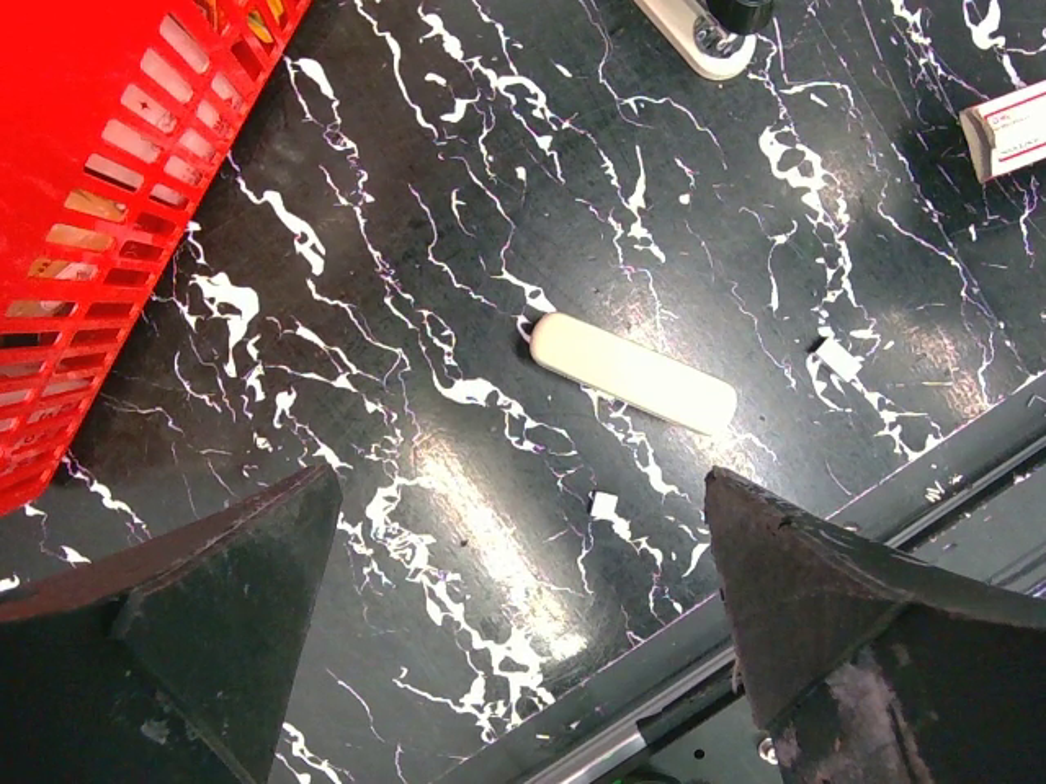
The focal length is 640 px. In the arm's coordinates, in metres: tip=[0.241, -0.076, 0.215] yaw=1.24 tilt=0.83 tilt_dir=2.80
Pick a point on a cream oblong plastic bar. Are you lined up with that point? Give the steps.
Cream oblong plastic bar: at (641, 376)
Where the gripper would land if it went straight down: (514, 420)
Offset right in the image ~ 0.060 m
Offset up in the image ~ 0.025 m
Image right, in the arm's axes = (cos(yaw), sin(yaw)) = (cos(1.24), sin(1.24)) = (0.325, 0.946)
Image up, in the arm's axes = (-sin(yaw), cos(yaw)) = (-0.946, 0.325)
Move = offset right * image right + offset up * image up = 0.060 * (0.325, 0.946) + 0.025 * (-0.946, 0.325) = (-0.004, 0.065) m
New position = tip + move = (0.241, -0.076) + (-0.004, 0.065) = (0.237, -0.011) m
Distance to move = sqrt((-0.004)**2 + 0.065**2) = 0.065 m
Lined up (within 0.02 m)? 0.065 >= 0.02, so no
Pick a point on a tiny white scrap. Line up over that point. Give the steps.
Tiny white scrap: at (829, 351)
Where the gripper would land if it went straight down: (514, 420)
Offset right in the image ~ 0.174 m
Offset up in the image ~ 0.041 m
Image right, in the arm's axes = (cos(yaw), sin(yaw)) = (cos(1.24), sin(1.24)) = (0.325, 0.946)
Image up, in the arm's axes = (-sin(yaw), cos(yaw)) = (-0.946, 0.325)
Move = offset right * image right + offset up * image up = 0.174 * (0.325, 0.946) + 0.041 * (-0.946, 0.325) = (0.018, 0.178) m
New position = tip + move = (0.241, -0.076) + (0.018, 0.178) = (0.259, 0.102) m
Distance to move = sqrt(0.018**2 + 0.178**2) = 0.179 m
Lined up before moving (within 0.02 m)? 0.179 >= 0.02, so no
